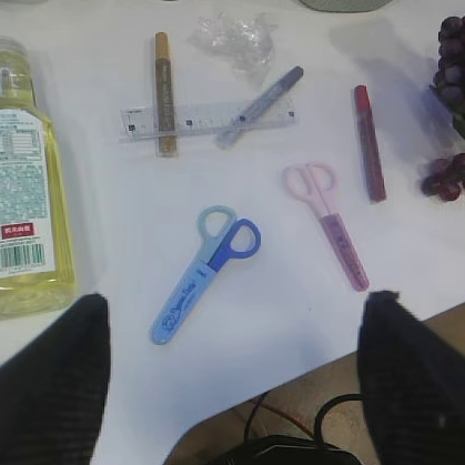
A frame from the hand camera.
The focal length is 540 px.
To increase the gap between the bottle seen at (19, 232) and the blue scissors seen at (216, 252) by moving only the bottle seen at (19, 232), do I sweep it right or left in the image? left
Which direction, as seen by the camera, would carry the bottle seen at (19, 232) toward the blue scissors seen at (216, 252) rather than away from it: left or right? right
